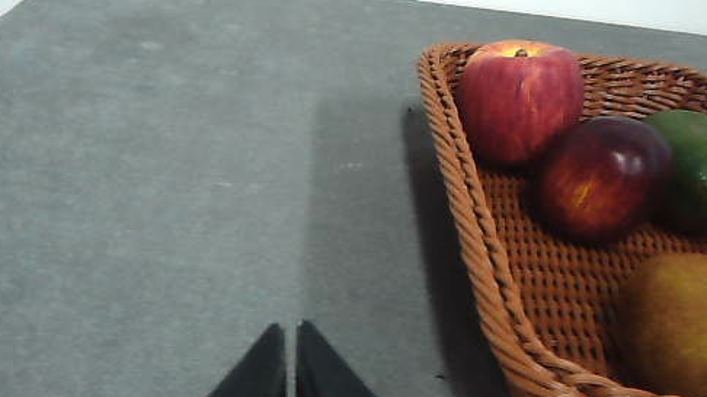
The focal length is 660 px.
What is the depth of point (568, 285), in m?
0.311
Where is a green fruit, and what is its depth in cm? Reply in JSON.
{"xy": [703, 166], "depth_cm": 33.1}
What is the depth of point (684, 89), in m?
0.420
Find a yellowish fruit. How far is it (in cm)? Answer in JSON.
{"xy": [688, 327], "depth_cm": 24.1}
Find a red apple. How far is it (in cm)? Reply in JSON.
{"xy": [521, 99], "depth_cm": 35.6}
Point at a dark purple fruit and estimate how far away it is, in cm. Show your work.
Position in the image: (601, 176)
Edges: (550, 227), (654, 129)
Size in the image = √((654 - 550)² + (227 - 129)²) = 143 px
Actual size ≈ 6.7 cm
Depth = focal length × actual size / size in the image = 660 × 6.7 / 143 = 30.9 cm
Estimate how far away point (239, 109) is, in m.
0.449
